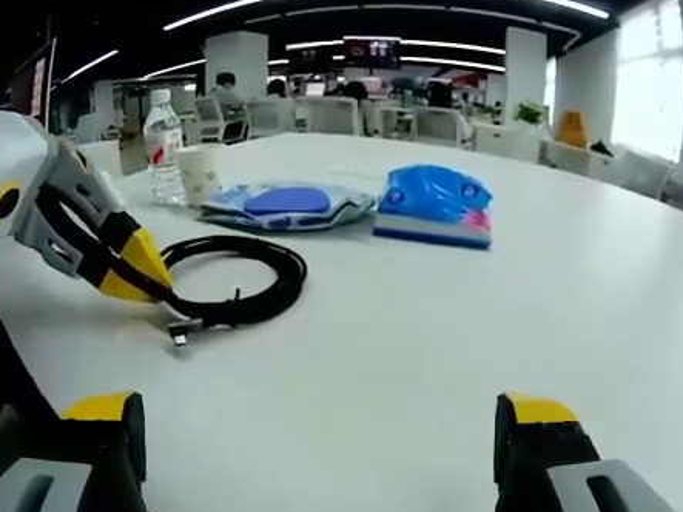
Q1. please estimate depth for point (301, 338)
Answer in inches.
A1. About 8.3 inches from the camera.

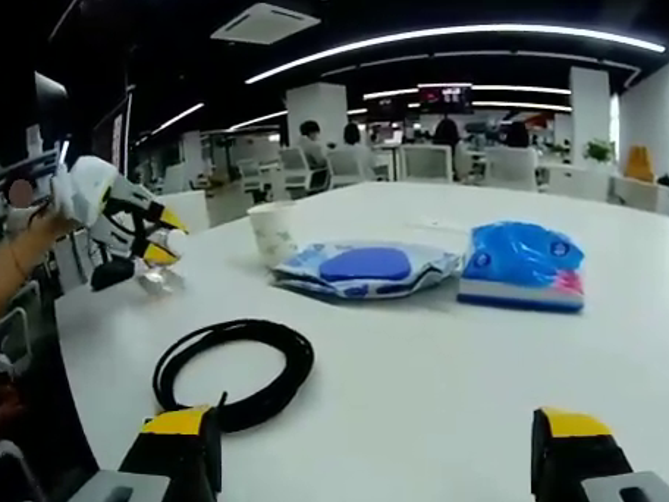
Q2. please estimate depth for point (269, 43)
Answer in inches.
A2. About 155.3 inches from the camera.

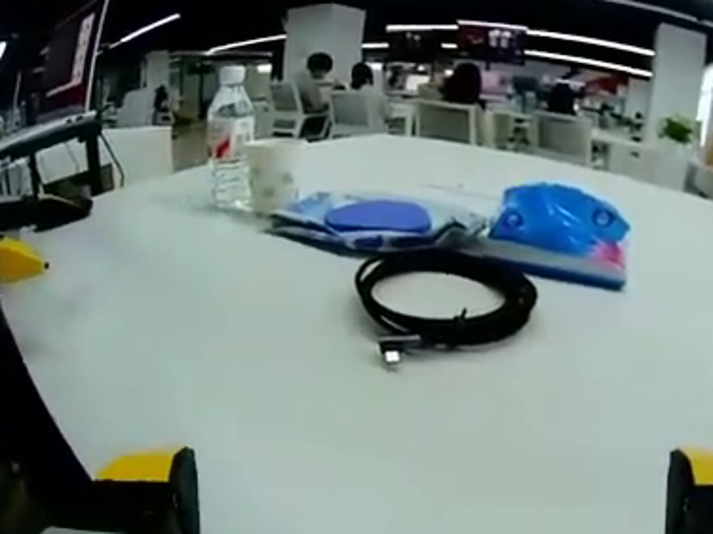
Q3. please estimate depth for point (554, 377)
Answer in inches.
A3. About 8.2 inches from the camera.

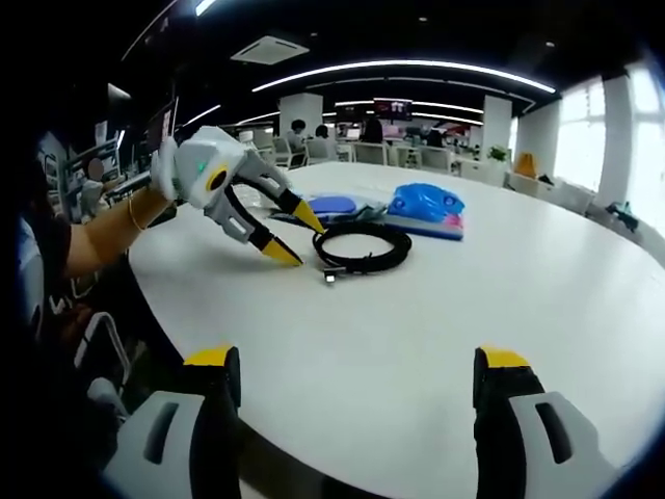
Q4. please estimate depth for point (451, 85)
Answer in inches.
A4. About 156.0 inches from the camera.

